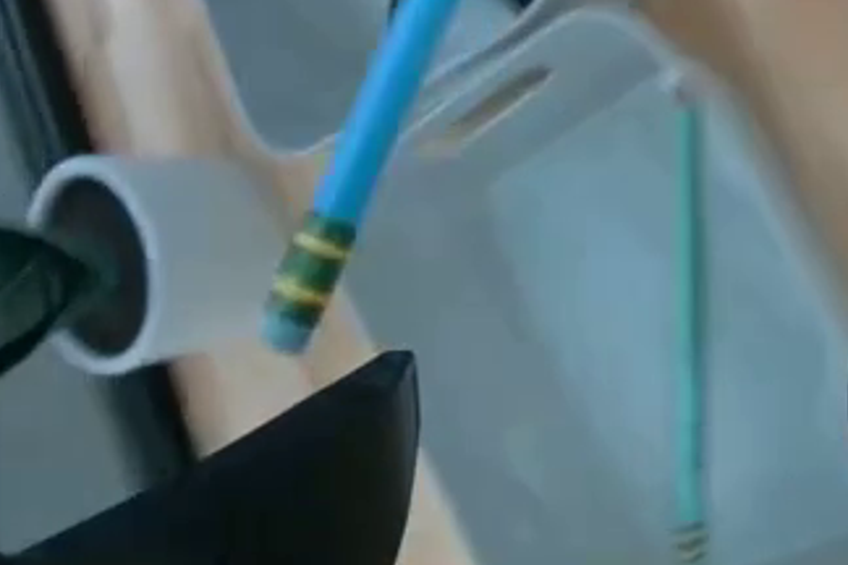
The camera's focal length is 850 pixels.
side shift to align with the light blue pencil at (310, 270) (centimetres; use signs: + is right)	-4.2
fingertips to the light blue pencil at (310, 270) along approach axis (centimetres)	0.7
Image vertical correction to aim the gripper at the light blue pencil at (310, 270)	up
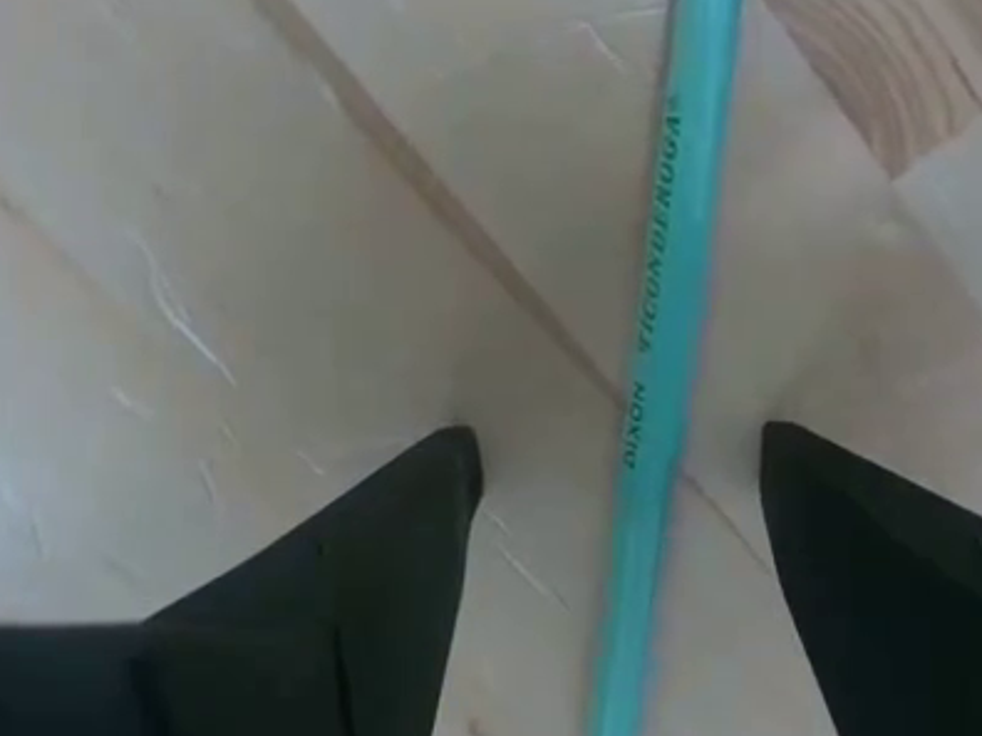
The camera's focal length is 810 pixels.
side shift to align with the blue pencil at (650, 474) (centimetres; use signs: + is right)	0.4
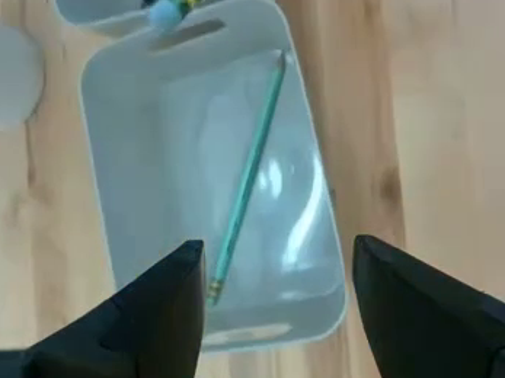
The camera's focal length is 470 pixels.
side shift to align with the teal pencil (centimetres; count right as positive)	-1.6
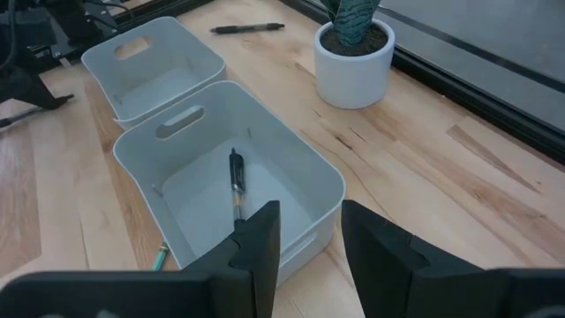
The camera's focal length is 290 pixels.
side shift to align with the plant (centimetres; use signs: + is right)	6.3
